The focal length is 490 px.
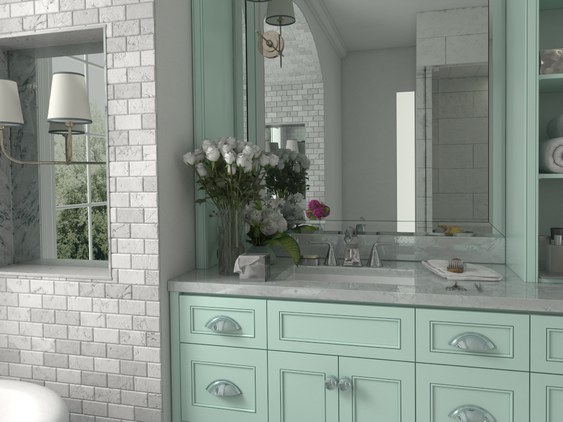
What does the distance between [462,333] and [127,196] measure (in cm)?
147

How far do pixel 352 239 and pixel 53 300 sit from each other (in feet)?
4.61

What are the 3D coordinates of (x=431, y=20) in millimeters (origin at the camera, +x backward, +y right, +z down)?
(-2514, 776, -877)

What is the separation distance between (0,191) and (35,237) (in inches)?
11.0

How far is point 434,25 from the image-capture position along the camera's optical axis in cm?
251

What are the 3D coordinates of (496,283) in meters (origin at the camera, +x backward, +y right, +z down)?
(-2.02, 0.89, 0.39)

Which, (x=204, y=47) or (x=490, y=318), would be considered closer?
(x=490, y=318)

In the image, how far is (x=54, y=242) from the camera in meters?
2.43

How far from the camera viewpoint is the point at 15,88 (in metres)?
2.21

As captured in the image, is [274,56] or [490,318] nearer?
[490,318]

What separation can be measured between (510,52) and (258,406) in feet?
6.50

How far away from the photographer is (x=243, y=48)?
109 inches

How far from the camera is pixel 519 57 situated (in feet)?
6.92

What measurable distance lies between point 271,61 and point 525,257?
164cm

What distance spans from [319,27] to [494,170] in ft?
3.91

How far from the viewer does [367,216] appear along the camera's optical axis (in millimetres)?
2632

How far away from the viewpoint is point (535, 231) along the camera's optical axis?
202 cm

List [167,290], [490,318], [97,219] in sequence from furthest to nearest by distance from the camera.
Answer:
[97,219] → [167,290] → [490,318]

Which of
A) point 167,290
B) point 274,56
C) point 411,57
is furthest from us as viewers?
point 274,56

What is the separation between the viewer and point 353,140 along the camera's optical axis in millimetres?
2638

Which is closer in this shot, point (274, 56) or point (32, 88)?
point (32, 88)

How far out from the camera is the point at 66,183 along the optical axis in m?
2.40

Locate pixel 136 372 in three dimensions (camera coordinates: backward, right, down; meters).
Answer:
(-2.12, -0.63, 0.79)
